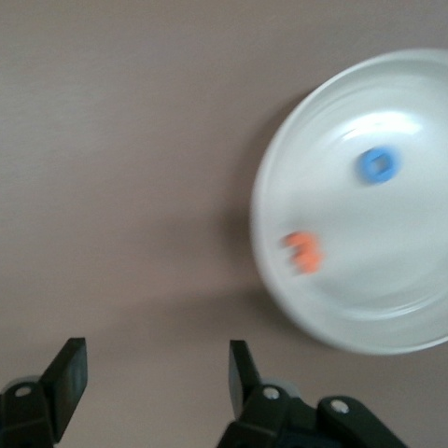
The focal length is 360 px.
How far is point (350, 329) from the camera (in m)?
0.259
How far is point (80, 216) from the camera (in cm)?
25.6
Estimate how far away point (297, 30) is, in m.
0.241
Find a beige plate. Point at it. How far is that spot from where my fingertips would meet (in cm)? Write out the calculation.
Where the fingertips would meet: at (159, 356), depth ≈ 16.4 cm
Beige plate: at (442, 308), depth ≈ 26.1 cm
Ahead = object depth - fingertip depth = 26.1 - 16.4 = 9.7 cm
Right of the fingertips ≈ 20.0 cm
Down from the fingertips ≈ 0.1 cm
Straight-line distance = √(ahead² + right² + down²) = √(9.7² + 20.0² + 0.1²) = 22.2 cm
